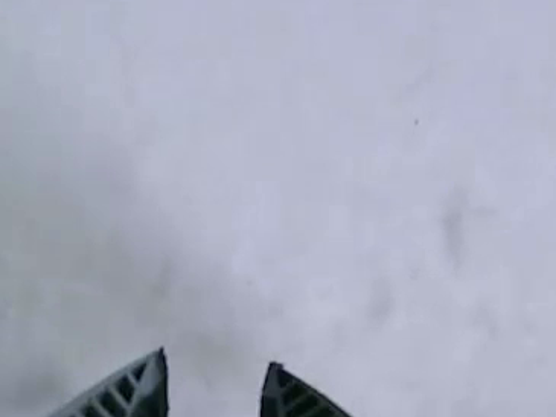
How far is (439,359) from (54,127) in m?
0.09

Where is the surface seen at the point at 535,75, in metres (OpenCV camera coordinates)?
(0.049, -0.026, 0.144)

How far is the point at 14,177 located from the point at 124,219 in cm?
2.2

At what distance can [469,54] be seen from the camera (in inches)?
5.56

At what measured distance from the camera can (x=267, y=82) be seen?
13.4 cm

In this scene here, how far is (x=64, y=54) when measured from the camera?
0.13 metres

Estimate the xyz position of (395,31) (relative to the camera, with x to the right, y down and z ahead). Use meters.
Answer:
(0.022, -0.034, 0.138)

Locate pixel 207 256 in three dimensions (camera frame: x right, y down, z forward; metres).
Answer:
(-0.013, 0.009, 0.132)

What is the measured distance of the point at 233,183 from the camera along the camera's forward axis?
0.13 metres

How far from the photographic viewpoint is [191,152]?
5.16 inches

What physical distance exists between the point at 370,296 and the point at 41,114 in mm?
72

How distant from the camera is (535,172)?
144 mm

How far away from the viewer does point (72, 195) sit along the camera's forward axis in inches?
5.01

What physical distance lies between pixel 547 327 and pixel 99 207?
9.1 cm

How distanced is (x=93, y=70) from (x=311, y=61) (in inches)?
1.62

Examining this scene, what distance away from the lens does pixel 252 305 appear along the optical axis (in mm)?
134

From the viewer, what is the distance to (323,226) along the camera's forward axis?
0.447 ft
